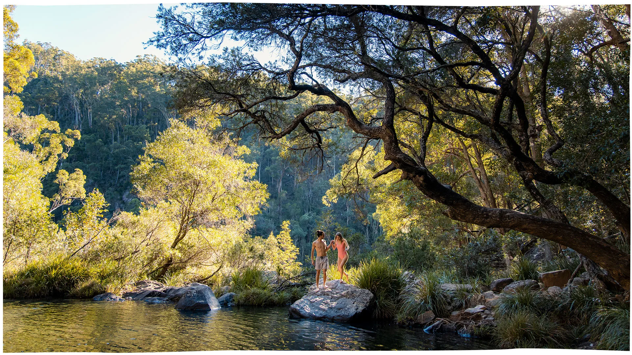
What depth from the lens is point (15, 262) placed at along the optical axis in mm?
9969

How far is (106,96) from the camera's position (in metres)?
41.0

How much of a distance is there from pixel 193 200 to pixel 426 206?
7.87 metres

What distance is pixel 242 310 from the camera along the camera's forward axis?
27.9 ft

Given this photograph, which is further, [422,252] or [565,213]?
[422,252]

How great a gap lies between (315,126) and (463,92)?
383 centimetres

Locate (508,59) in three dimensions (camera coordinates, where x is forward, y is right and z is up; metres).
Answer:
(8.40, 4.33, 2.67)

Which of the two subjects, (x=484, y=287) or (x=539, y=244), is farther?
(x=539, y=244)

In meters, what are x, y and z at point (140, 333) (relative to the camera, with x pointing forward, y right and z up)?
(5.31, -2.51, -2.23)

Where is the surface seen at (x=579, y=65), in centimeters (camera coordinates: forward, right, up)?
(638, 452, 192)

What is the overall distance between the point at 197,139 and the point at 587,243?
39.7 ft

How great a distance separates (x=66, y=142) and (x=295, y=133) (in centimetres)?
1847

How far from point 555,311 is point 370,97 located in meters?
5.91

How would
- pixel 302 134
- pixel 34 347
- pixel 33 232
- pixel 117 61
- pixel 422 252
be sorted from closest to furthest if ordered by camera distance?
pixel 34 347, pixel 302 134, pixel 33 232, pixel 422 252, pixel 117 61

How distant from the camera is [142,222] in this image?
12.2 meters

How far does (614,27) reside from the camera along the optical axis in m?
5.91

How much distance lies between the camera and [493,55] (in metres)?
8.54

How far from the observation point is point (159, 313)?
24.5ft

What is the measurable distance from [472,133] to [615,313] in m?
4.36

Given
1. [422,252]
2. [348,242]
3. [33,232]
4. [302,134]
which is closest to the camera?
[302,134]

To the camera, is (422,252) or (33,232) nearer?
(33,232)

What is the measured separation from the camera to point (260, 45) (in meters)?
6.84

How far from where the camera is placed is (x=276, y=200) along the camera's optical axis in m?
45.7
